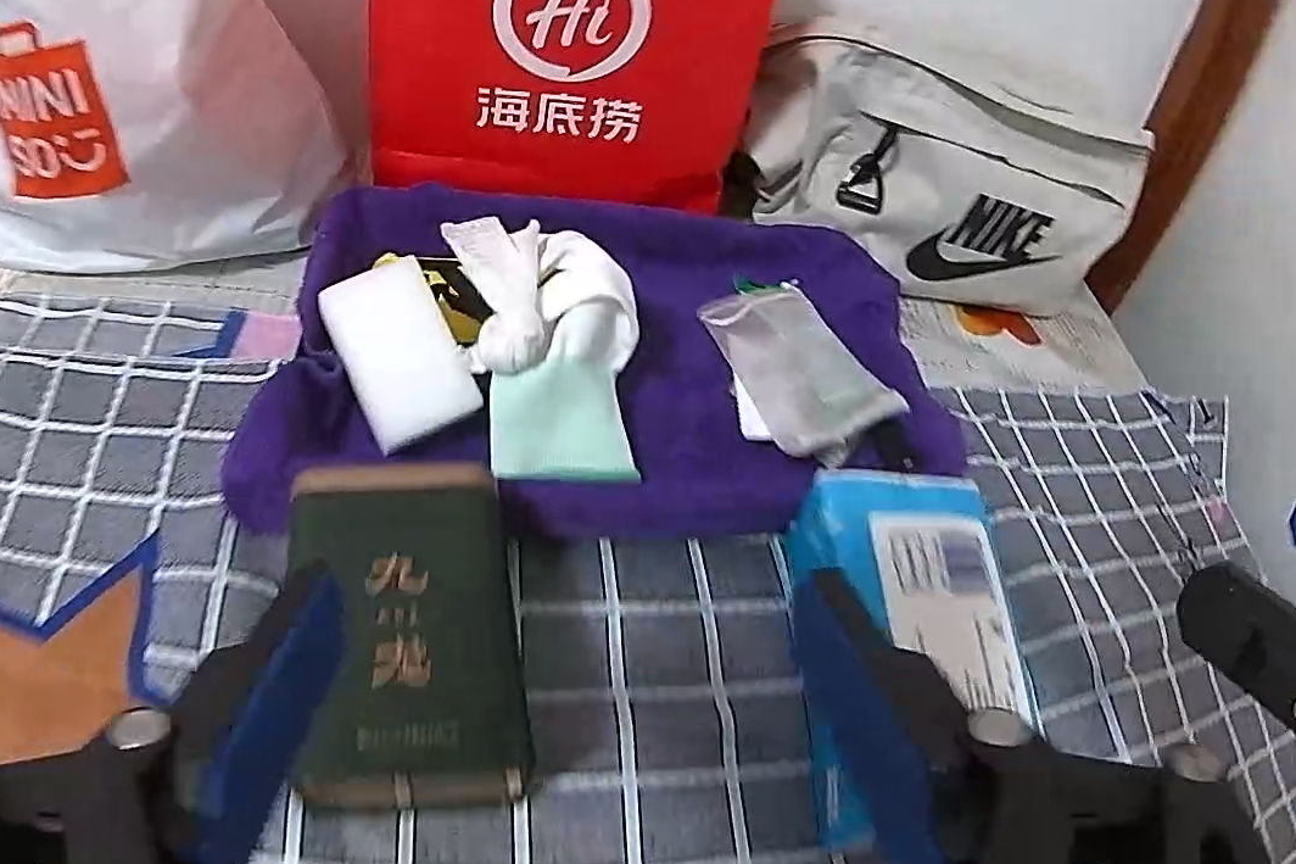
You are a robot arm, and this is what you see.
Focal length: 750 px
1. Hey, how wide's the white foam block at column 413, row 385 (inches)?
2 in
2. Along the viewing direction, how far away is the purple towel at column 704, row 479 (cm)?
34 cm
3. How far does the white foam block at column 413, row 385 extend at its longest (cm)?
8 cm
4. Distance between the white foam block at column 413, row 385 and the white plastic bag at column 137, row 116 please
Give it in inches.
8 in
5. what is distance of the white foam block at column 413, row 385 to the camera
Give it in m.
0.33 m
